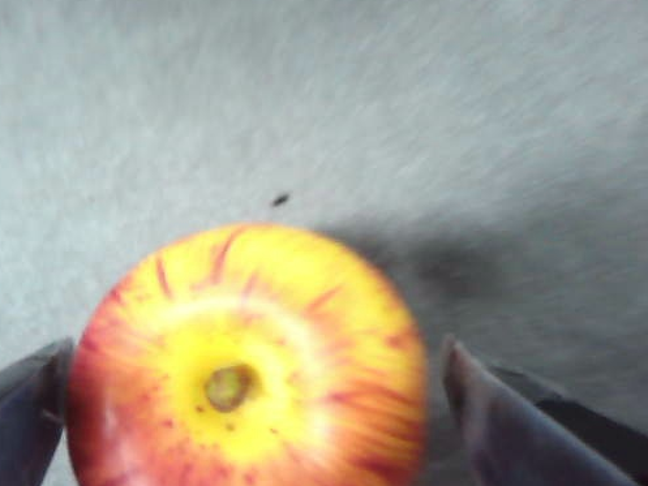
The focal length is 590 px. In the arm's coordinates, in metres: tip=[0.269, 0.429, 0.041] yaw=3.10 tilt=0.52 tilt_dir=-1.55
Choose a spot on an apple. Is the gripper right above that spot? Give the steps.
Apple: at (244, 390)
Spot straight below the gripper: (261, 352)
Gap right in the image ≈ -0.002 m
Gap up in the image ≈ -0.005 m
Image right, in the arm's axes = (cos(yaw), sin(yaw)) = (cos(3.10), sin(3.10)) = (-0.999, 0.042)
Image up, in the arm's axes = (-sin(yaw), cos(yaw)) = (-0.042, -0.999)
Move = gap right × image right + gap up × image up = -0.002 × (-0.999, 0.042) + (-0.005) × (-0.042, -0.999) = (0.002, 0.005) m
Target = tip + move = (0.269, 0.429) + (0.002, 0.005) = (0.271, 0.434) m
Length of the move = √(0.002² + 0.005²) = 0.005 m
Lined up (within 0.02 m)? 0.005 < 0.02, so yes
